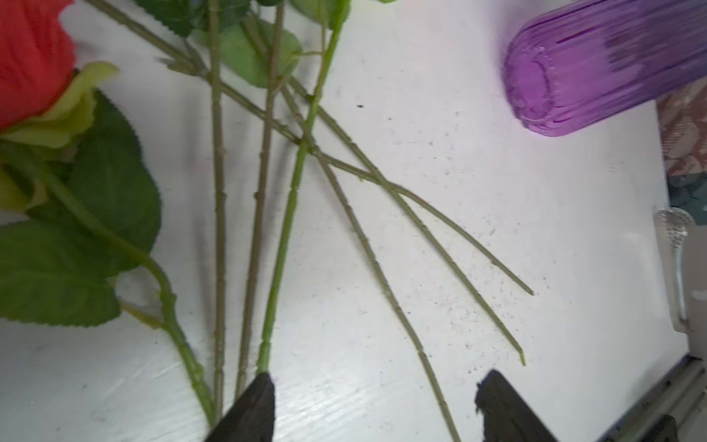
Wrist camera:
Input: does point column 30, row 328 sit closer to the lens than point column 526, row 363 does
[1] Yes
[2] No
Output: 1
Input: does point column 293, row 129 sit closer to the lens than point column 546, row 53 does
[1] No
[2] Yes
Output: 2
Input: What's the distance to point column 81, row 134 from the camera position?
[1] 14 centimetres
[2] 7 centimetres
Output: 1
Input: Give me the depth of point column 90, row 11.
[1] 4 centimetres
[2] 8 centimetres
[3] 14 centimetres
Output: 3
Input: I need to know: is point column 166, row 198 over 9 centimetres from the camera?
[1] No
[2] Yes
Output: 2
